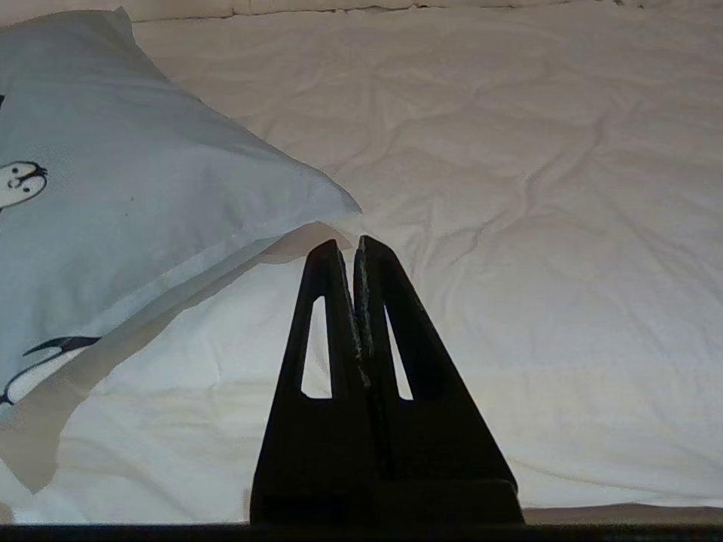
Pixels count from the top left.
In camera coordinates, the surface at <654, 459> has a depth of 460 mm.
The camera's distance to the surface at <688, 99> comes out to 796 mm.
The depth of the surface at <315, 121> is 714 mm.
The depth offset of the surface at <380, 22> relative to the surface at <229, 232> is 670 mm.
Of the surface at <117, 497> and the surface at <636, 117>, the one with the larger depth is the surface at <636, 117>.
The vector from the surface at <380, 22> to the surface at <117, 497> has a length of 1010 mm.
